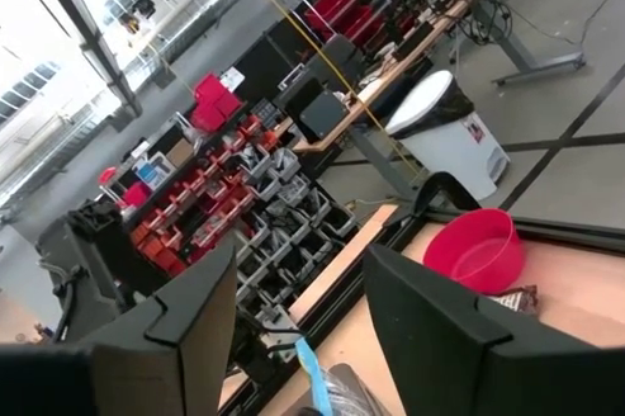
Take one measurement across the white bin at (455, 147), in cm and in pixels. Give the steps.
Real span ≈ 64.0 cm
Opposite edges: (409, 94), (500, 176)
Span in the image = √((500 − 409)² + (176 − 94)²) = 122 px
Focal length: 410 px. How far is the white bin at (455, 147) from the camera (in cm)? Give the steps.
Distance = focal length × real span / span in the image = 410 × 64.0 / 122 = 215.1 cm
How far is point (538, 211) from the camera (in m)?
1.77
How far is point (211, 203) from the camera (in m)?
2.31
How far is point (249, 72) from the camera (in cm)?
492.2
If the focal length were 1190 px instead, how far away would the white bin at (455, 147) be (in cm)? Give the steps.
Distance = focal length × real span / span in the image = 1190 × 64.0 / 122 = 624.3 cm
